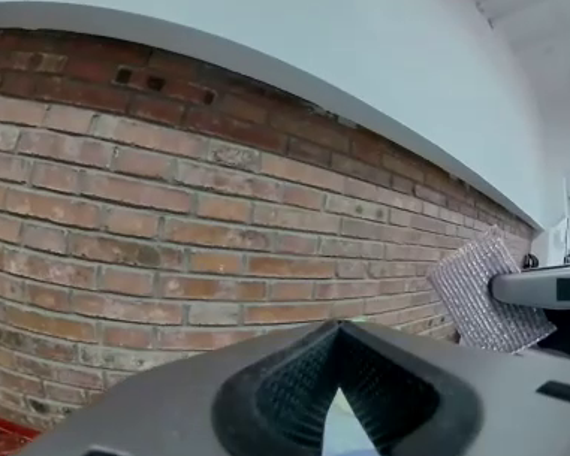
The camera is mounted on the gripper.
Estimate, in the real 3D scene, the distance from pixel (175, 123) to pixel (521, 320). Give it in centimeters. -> The direct distance between pixel (175, 123) and pixel (521, 320) works out to 61.1 cm.
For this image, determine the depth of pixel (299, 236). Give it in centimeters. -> The range from the camera to pixel (299, 236) is 55.1 cm.
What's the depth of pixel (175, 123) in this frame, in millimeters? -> In camera coordinates, pixel (175, 123) has a depth of 433 mm.
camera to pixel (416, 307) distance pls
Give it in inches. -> The distance between the lens and pixel (416, 307) is 29.3 in.
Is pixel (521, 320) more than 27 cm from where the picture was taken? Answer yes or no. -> no
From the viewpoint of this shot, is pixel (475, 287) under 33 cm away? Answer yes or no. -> yes
